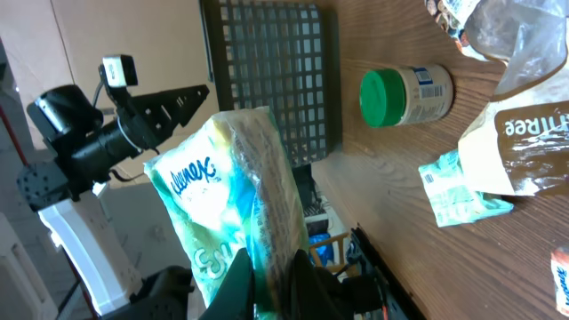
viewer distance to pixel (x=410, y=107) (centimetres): 31
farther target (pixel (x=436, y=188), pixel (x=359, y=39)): pixel (x=359, y=39)
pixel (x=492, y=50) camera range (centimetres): 23
